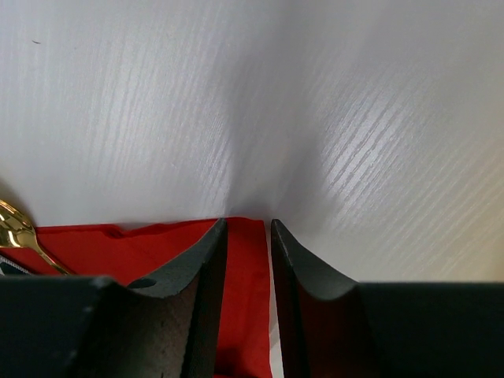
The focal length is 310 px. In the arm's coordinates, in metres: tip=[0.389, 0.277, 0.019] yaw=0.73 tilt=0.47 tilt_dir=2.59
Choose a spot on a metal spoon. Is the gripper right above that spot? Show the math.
Metal spoon: pixel (18, 234)
Where the gripper would land: (248, 222)
Error right in the image ≈ -0.132 m
Error up in the image ≈ -0.019 m
Image right, in the arm's axes = (cos(yaw), sin(yaw)) = (cos(0.73), sin(0.73)) = (0.745, 0.667)
Image up, in the arm's axes = (-sin(yaw), cos(yaw)) = (-0.667, 0.745)
Move = error right × image right + error up × image up = -0.132 × (0.745, 0.667) + (-0.019) × (-0.667, 0.745) = (-0.086, -0.102) m
New position = tip + move = (0.389, 0.277) + (-0.086, -0.102) = (0.303, 0.175) m
Length of the move = √((-0.086)² + (-0.102)²) = 0.133 m
Lined up (within 0.02 m)? 0.133 ≥ 0.02, so no
